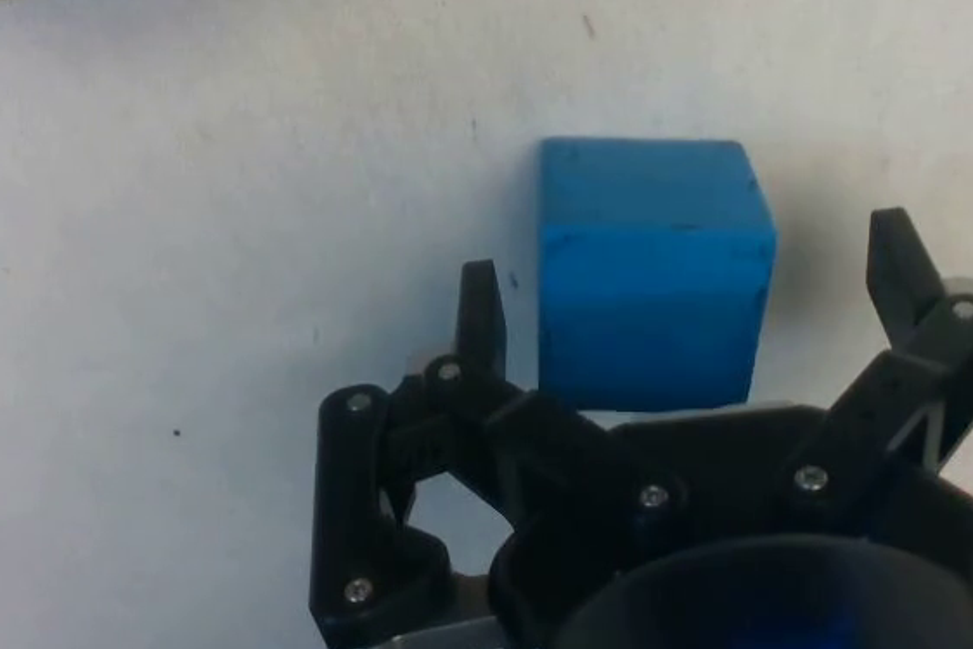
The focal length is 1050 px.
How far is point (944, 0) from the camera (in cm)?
24.1
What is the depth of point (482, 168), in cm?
26.5
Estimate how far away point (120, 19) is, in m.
0.242
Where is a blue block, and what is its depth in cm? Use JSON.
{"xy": [658, 232], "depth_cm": 22.1}
